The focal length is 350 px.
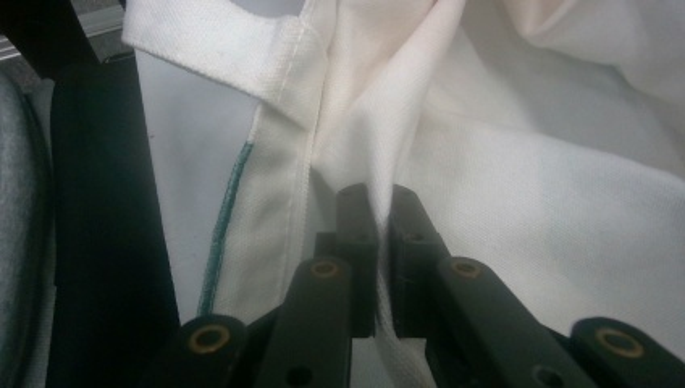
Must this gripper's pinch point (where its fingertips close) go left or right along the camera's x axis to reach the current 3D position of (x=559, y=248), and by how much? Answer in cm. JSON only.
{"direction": "right", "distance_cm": 8.0}

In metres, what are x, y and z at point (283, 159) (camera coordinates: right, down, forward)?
(-0.022, -0.014, 0.136)

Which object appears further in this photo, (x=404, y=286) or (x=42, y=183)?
(x=42, y=183)

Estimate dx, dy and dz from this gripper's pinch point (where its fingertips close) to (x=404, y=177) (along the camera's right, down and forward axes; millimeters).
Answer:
(20, -16, 46)

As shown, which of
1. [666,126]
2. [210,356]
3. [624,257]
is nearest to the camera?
[210,356]

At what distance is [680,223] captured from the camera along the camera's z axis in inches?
5.50

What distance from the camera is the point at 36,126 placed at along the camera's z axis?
263mm

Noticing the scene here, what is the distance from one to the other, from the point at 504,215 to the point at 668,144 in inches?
3.80

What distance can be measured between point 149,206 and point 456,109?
0.650 feet

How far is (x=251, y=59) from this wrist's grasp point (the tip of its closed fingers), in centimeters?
6.5

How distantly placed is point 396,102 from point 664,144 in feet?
0.470

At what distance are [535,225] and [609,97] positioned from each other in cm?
8.8

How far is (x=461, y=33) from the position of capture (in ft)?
0.610

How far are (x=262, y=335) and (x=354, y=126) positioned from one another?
0.284 feet

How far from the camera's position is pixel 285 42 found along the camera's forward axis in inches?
4.67

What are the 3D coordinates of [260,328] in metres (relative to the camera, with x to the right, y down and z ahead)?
(-0.014, 0.024, 0.063)

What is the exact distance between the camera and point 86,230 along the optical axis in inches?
8.96

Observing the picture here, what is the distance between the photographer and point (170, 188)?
0.162 meters

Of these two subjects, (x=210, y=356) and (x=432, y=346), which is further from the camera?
(x=432, y=346)

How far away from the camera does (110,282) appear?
210 millimetres

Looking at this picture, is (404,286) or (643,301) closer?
(404,286)

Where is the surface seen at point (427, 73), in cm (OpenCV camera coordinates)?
(3.5, -4.8, 14.0)

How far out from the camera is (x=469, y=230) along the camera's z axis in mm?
143

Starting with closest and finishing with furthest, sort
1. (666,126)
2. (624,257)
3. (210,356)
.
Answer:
1. (210,356)
2. (624,257)
3. (666,126)

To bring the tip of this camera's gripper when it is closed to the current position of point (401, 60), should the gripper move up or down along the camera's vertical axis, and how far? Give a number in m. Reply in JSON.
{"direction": "up", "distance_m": 0.061}

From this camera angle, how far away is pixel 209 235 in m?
0.154

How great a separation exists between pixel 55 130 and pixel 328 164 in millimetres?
244
